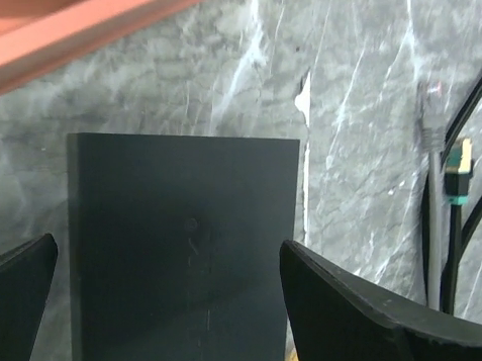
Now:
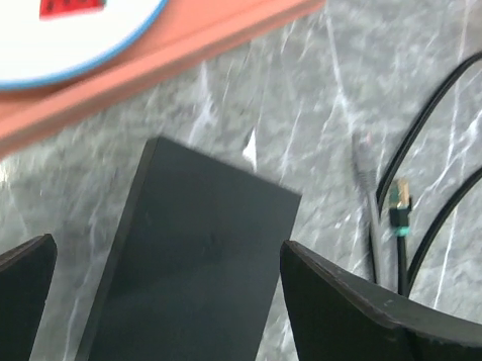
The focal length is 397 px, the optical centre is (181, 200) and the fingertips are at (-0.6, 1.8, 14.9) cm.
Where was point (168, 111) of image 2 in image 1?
[208, 43]
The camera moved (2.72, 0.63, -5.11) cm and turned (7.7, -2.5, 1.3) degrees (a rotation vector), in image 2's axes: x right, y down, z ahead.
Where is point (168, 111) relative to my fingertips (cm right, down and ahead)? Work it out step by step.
In image 1: (208, 43)
Lens distortion: small
Without the rotation = (208, 43) rotated by (-7.7, 2.5, -1.3) degrees = (221, 101)
Disparity in x = 221 - 168 = 53 px
Pixels from centre = 221 - 181 = 40 px
Depth = (focal length * move right - pixels from centre * move ahead) / disparity = (397 * 2.72 - 40 * (-5.11)) / 53 = (1079.84 - (-204.4)) / 53 = 1284.24 / 53 = 24.2 cm
Right of the camera = (x - centre x) * depth / focal length = (168 - 181) * 24.2 / 397 = -0.8 cm
Down from the camera = (y - centre y) * depth / focal length = (111 - 200) * 24.2 / 397 = -5.4 cm
Offset = (right, down, depth) - fingertips = (-0.8, -5.4, 24.2) - (-0.6, 1.8, 14.9) = (-0.2, -7.2, 9.3) cm
Between the fingers? no
